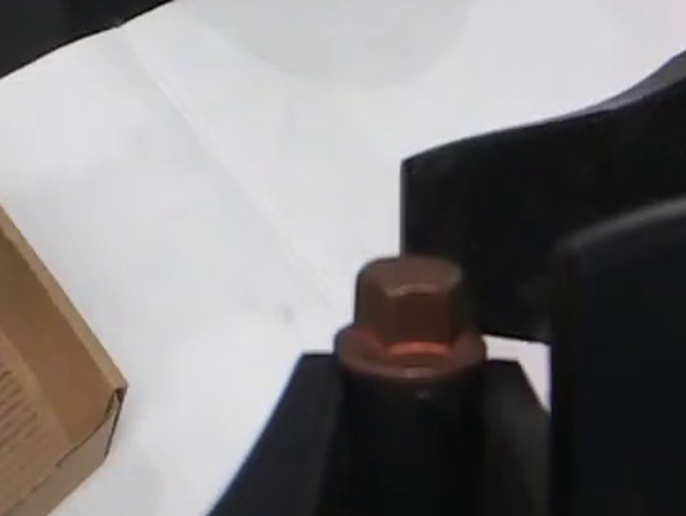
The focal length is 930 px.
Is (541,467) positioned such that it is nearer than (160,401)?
Yes

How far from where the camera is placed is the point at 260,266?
443 mm

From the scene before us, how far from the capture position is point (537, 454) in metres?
0.096

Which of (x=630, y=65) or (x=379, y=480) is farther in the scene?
(x=630, y=65)

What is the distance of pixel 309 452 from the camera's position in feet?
0.315

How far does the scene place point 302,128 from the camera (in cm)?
50.5

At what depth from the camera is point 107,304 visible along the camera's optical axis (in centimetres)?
40.8

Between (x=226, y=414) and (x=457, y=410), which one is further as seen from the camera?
(x=226, y=414)

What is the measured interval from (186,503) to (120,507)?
0.078ft

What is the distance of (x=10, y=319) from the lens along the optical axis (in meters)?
0.378

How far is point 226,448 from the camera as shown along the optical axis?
0.387 m

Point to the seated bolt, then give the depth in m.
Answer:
(404,306), 0.103 m

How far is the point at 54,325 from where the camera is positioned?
1.177 ft

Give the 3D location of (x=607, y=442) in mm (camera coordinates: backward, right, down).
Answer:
(-75, 21, 14)

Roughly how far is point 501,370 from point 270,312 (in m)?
0.321

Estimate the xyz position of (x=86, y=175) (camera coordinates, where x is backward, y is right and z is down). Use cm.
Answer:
(-44.3, -11.9, -3.9)

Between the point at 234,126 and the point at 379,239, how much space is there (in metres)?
0.099
